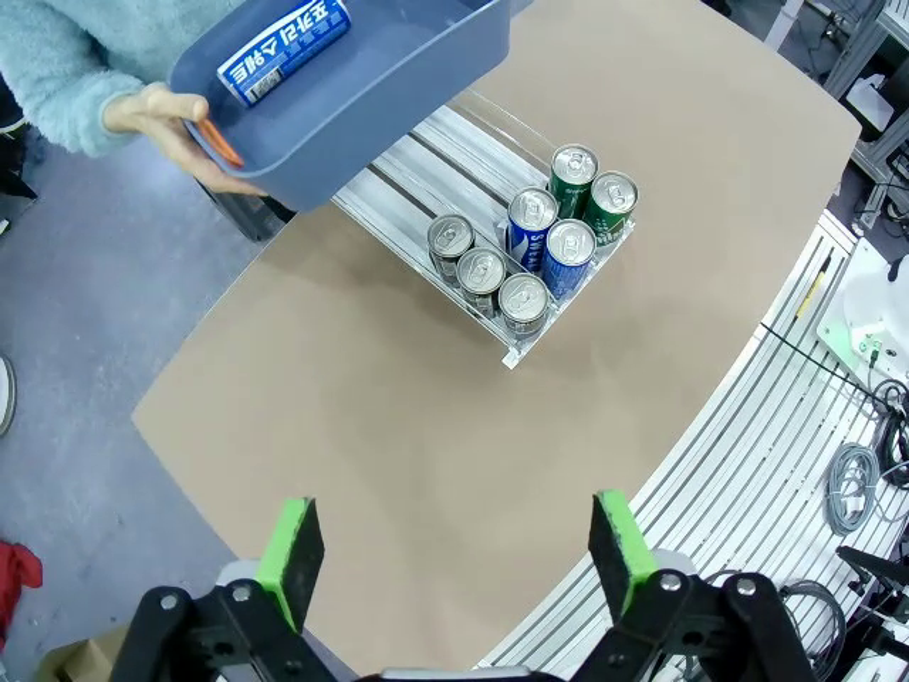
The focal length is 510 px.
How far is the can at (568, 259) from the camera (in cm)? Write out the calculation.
Actual size ≈ 4.6 cm
Edge pixels: (546, 250), (587, 267)
Apparent size = √((587 - 546)² + (267 - 250)²) = 44 px
Distance = focal length × actual size / apparent size = 510 × 4.6 / 44 = 53.3 cm
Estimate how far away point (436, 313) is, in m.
0.650
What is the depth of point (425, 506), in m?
0.607
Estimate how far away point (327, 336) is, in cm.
65.8
